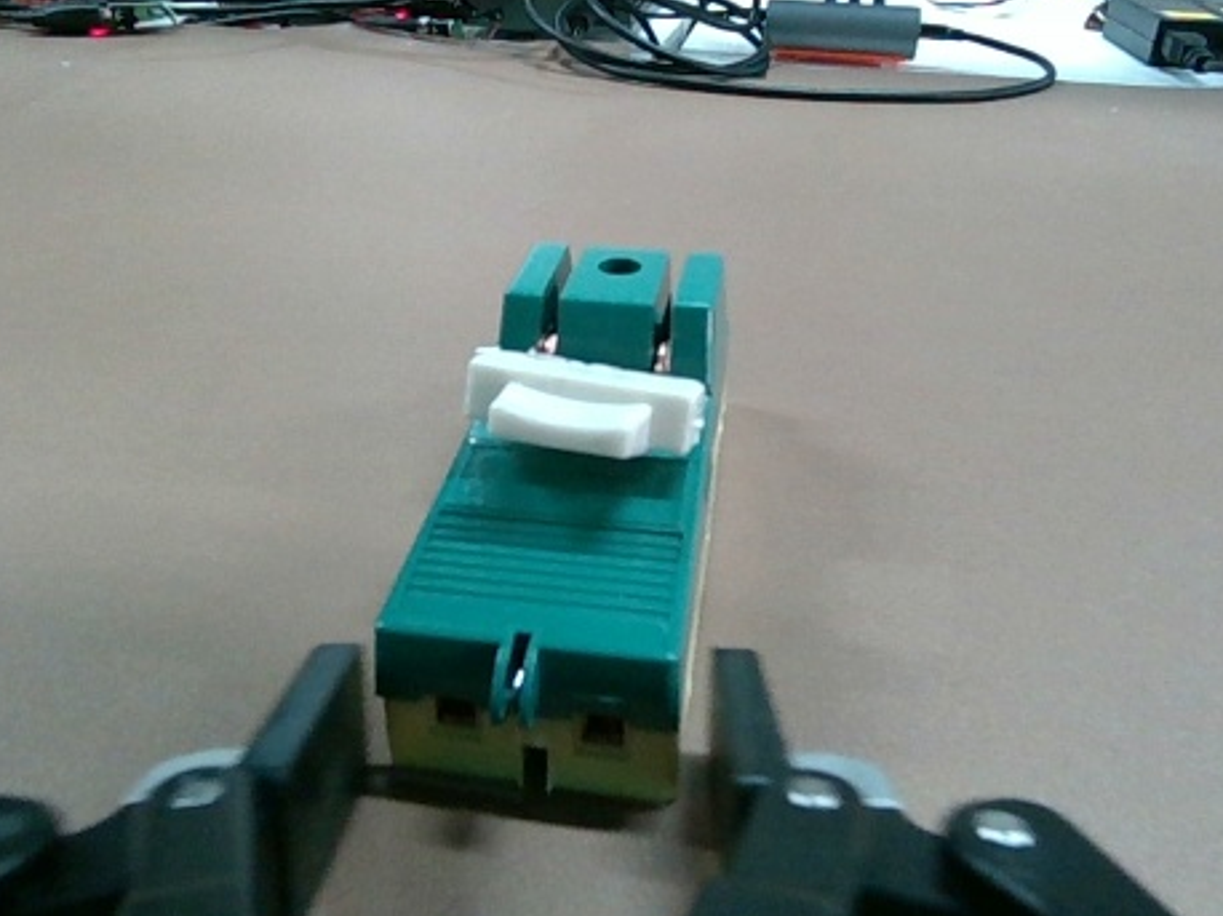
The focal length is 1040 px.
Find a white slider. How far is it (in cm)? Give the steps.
Location: (570, 404)
Opposite edges: (468, 389), (700, 425)
Size in pixels = sqrt((700 - 468)^2 + (425 - 389)^2) = 235 px
Physical size: about 3.8 cm
Distance from the camera = focal length * physical size / size in pixels = 1040 * 3.8 / 235 = 16.8 cm
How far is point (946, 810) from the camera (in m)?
0.152
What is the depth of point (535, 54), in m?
0.607
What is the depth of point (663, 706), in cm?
14.1
